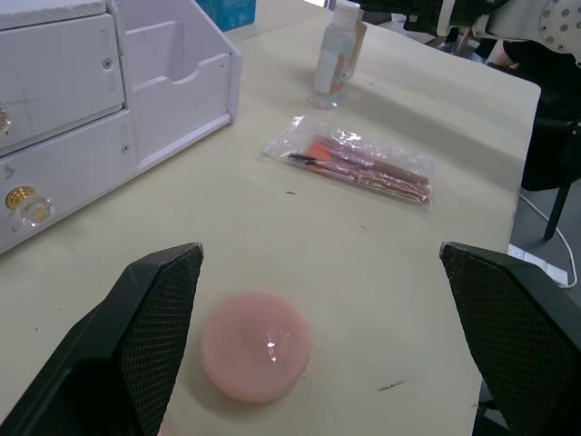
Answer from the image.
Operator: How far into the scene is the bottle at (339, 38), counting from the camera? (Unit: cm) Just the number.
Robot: 35.0
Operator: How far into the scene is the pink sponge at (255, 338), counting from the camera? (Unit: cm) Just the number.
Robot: 18.2
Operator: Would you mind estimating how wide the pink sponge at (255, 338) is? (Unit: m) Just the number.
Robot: 0.052
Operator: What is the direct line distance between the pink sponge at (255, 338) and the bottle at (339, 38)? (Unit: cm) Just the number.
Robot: 29.7
